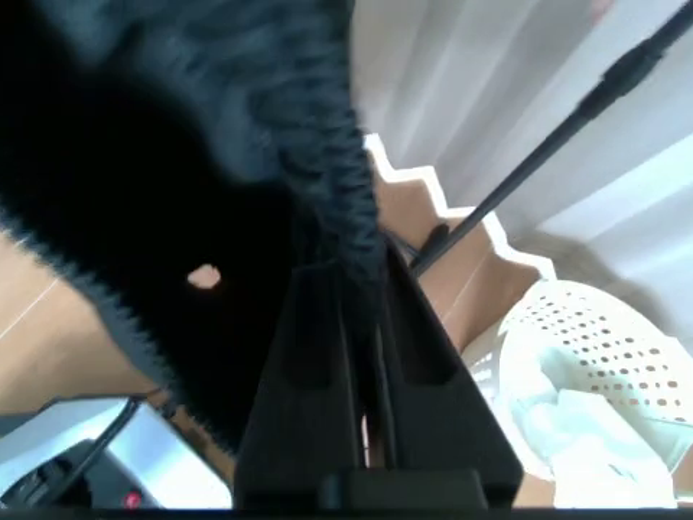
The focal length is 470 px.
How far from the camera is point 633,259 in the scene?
1.12m

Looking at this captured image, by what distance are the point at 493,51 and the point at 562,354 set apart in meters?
0.76

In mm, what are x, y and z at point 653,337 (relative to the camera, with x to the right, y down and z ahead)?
(624, 158, 1002)

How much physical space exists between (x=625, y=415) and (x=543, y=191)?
0.53 m

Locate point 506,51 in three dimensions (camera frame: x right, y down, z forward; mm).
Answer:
(303, -399, 921)

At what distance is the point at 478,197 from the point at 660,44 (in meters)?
0.82

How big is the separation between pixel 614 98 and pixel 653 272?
0.76 metres

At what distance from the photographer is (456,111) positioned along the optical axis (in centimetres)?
110.1

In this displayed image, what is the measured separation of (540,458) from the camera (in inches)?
36.49

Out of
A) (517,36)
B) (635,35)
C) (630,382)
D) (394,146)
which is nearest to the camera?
(635,35)

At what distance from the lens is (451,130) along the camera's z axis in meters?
1.17

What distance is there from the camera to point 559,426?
1.03 m

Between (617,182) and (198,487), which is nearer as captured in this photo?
(198,487)

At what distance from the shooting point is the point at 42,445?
0.77m

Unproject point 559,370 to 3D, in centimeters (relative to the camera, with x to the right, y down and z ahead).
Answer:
(53.9, 28.1, 123.4)

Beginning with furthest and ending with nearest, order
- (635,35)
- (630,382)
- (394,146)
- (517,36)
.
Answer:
(394,146) > (630,382) > (517,36) > (635,35)

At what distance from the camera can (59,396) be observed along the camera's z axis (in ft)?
3.31

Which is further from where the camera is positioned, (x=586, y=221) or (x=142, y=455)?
(x=586, y=221)

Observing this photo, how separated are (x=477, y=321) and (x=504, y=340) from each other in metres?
0.38

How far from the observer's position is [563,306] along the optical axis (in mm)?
1070

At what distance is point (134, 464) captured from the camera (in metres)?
0.80

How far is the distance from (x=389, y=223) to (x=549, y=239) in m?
0.41

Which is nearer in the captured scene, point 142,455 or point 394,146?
point 142,455
